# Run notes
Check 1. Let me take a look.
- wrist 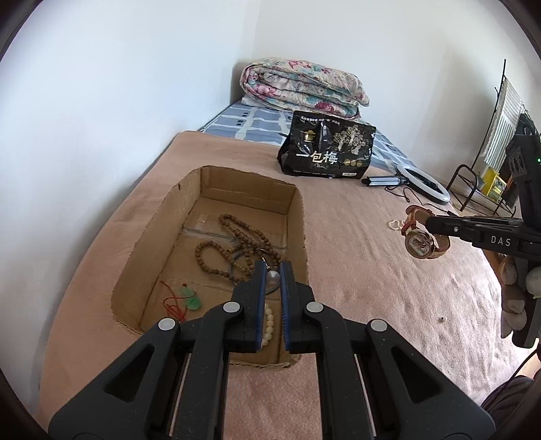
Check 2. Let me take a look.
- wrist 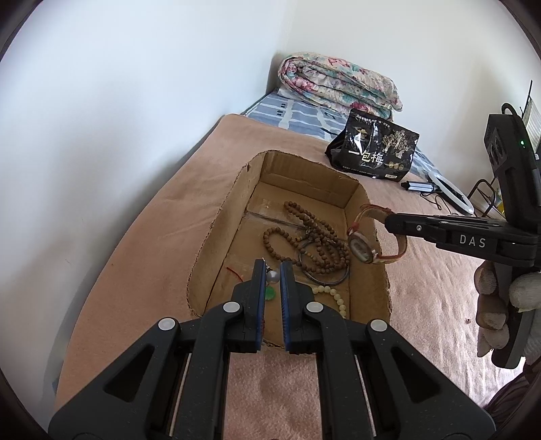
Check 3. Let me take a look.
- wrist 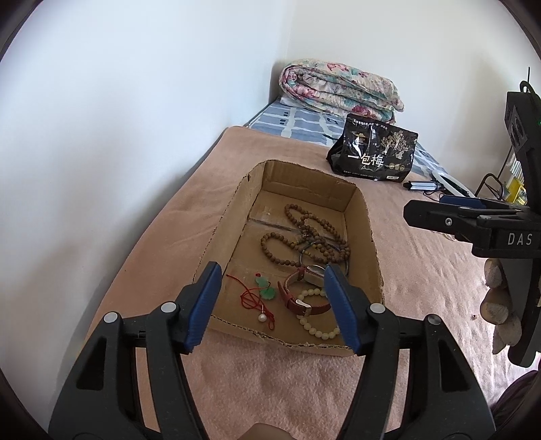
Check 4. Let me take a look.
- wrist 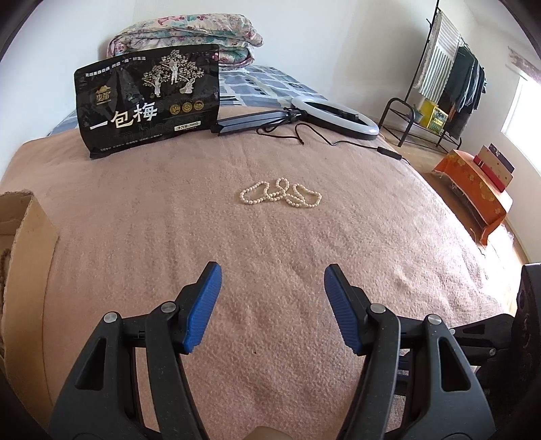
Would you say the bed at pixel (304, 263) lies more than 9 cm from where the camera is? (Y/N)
Y.
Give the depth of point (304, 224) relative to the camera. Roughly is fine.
22 cm.
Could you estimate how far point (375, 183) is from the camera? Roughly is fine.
31 cm.
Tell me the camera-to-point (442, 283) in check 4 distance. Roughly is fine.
19 cm.
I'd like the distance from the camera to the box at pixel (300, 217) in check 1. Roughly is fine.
27 cm.
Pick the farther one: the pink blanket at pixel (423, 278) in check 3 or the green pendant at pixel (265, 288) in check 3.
The pink blanket.
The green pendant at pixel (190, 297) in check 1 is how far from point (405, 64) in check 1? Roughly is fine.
201 cm.
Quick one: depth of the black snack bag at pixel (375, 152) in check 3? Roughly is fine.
45 cm.
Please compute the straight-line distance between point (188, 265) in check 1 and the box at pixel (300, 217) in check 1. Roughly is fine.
16 cm.
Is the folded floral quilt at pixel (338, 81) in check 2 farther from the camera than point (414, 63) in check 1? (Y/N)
N.
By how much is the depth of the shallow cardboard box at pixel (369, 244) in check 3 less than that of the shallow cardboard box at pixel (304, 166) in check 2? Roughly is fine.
8 cm.
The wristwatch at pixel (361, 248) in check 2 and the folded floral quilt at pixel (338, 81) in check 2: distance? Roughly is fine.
111 cm.
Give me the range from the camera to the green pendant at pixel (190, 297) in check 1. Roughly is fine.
21 cm.
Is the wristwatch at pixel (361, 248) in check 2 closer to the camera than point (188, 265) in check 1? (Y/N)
Y.
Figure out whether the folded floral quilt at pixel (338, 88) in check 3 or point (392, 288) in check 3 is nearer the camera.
Point (392, 288) in check 3.
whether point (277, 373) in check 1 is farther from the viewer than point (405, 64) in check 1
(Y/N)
N.
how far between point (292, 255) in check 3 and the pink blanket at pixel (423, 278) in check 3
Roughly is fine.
23 cm.
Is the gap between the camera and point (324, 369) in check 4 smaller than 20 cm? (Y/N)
Y.
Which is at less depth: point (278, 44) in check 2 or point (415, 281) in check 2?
Point (415, 281) in check 2.
